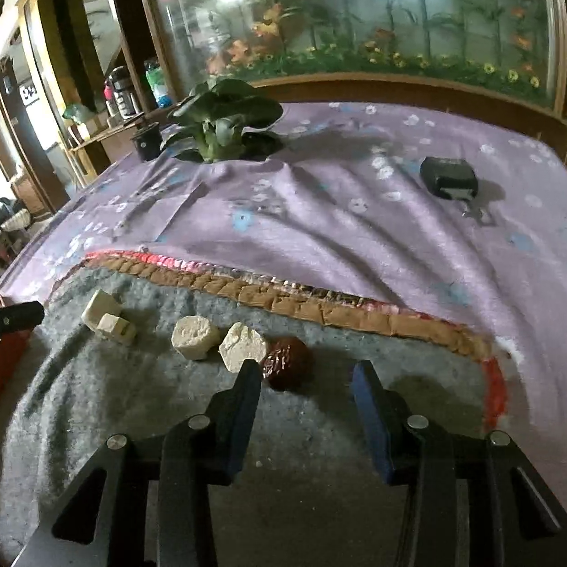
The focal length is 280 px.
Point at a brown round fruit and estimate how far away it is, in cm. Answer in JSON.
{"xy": [289, 360], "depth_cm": 13.1}
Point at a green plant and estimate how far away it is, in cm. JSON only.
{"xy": [212, 117], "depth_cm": 28.1}
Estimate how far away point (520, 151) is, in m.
0.278
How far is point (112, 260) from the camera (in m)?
0.221
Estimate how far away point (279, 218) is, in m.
0.225
